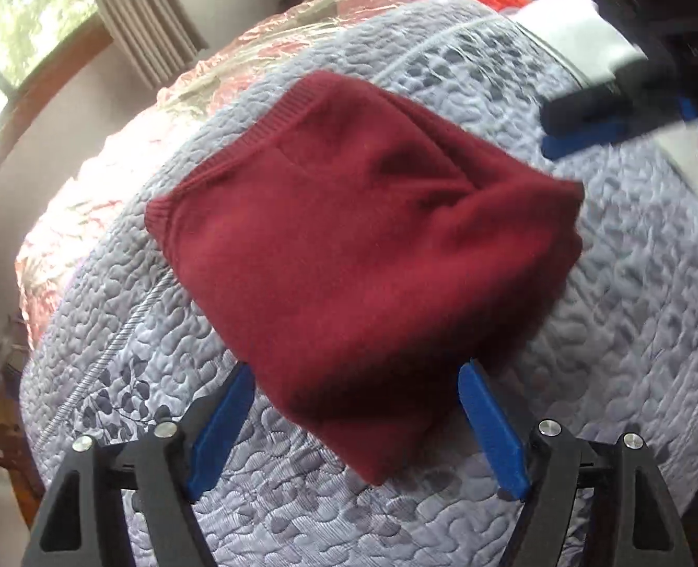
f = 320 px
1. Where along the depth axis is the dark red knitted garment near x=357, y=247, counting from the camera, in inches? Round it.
8 inches
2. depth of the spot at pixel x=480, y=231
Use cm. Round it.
18 centimeters
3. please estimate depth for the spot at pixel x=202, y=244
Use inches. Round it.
9 inches
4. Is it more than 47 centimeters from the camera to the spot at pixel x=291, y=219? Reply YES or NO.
NO
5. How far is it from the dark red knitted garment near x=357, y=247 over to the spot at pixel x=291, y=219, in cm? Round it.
6 centimeters
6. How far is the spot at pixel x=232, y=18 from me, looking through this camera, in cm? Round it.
110 centimeters
